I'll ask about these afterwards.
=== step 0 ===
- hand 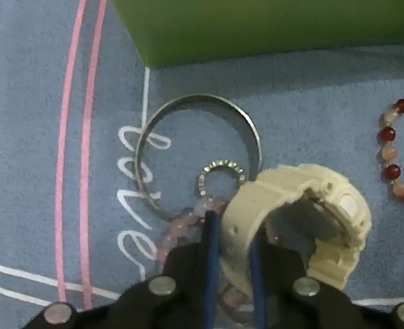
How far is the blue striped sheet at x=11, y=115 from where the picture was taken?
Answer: approximately 165 mm
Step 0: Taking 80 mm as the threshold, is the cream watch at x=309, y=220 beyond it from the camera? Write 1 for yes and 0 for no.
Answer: 1
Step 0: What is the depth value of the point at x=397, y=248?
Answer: approximately 146 mm
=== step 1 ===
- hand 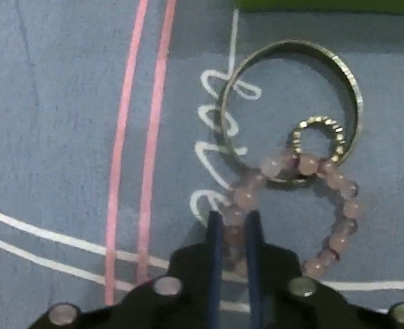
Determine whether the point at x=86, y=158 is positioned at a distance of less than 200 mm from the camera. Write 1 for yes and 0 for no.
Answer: 1
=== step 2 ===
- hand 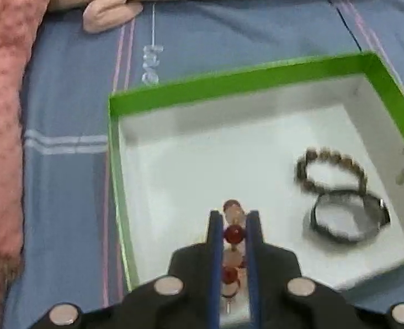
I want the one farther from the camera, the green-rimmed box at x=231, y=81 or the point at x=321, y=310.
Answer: the green-rimmed box at x=231, y=81
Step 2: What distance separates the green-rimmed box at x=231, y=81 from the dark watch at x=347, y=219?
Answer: approximately 167 mm
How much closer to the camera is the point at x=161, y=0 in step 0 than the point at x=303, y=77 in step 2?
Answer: 206 mm
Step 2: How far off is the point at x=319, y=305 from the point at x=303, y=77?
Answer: approximately 277 mm
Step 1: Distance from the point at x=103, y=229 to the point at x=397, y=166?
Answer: approximately 127 mm
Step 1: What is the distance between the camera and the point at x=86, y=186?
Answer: approximately 138 mm
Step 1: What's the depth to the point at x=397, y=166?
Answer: approximately 128 mm
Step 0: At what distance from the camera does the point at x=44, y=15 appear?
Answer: approximately 171 mm
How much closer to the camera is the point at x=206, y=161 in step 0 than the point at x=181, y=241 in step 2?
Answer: 134 mm
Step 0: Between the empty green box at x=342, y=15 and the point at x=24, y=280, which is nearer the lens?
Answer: the empty green box at x=342, y=15
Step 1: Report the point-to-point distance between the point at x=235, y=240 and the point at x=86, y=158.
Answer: approximately 71 mm
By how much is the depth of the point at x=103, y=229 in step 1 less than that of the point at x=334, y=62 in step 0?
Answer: 22 mm
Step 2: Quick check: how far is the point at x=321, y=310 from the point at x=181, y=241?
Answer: approximately 229 mm
